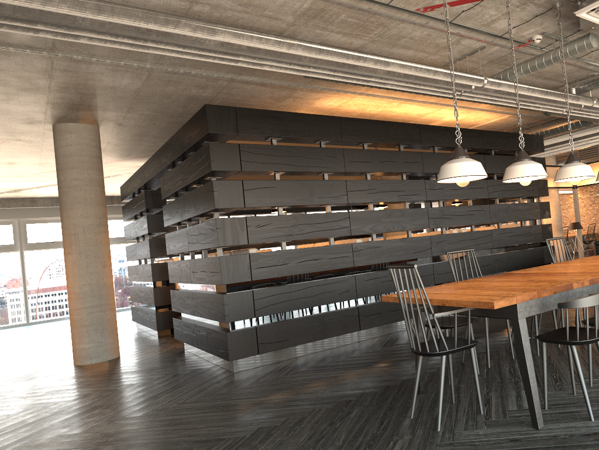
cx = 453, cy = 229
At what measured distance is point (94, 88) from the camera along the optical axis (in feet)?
16.9

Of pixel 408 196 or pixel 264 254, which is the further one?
pixel 408 196

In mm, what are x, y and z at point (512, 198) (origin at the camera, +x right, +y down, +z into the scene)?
(989, -526, 8268)

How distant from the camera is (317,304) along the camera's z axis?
18.2 ft

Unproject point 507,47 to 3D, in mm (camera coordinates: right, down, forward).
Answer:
(562, -1933, 5156)

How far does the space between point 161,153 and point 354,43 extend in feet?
11.8

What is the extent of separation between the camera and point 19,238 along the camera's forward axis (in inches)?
474

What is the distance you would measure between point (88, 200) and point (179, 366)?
264 centimetres

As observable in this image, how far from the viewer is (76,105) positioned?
5632mm

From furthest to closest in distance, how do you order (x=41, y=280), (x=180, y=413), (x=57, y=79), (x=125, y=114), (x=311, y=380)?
(x=41, y=280), (x=125, y=114), (x=57, y=79), (x=311, y=380), (x=180, y=413)

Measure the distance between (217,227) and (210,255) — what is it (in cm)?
185

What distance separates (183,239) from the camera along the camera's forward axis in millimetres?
5950

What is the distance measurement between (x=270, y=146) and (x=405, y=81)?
5.72 ft

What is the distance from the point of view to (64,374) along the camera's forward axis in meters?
5.73

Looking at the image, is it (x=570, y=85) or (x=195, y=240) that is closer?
(x=195, y=240)

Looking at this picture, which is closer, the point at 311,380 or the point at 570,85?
the point at 311,380

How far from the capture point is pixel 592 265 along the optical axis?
428 centimetres

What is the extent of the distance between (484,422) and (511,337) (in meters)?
1.71

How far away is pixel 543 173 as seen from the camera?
146 inches

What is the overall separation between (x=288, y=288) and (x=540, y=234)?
4.45 metres

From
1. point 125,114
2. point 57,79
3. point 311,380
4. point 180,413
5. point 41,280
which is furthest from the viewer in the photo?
point 41,280

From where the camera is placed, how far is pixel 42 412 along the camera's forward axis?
4229mm

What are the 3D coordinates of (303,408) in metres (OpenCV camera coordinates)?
(-1.12, 1.34, 3.64)
